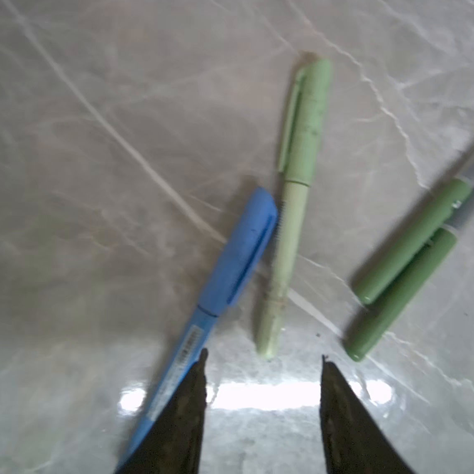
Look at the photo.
How far are the gripper fingertips from the pale green pen located at [301, 140]? Round it.
=> 10 cm.
Verify: TCP axis passes within 4 cm of the blue pen located at [243, 251]. Write 1 for yes and 0 for no.
=> 1
What depth does the camera see the blue pen located at [243, 251] at? Round it.
=> 13 cm.
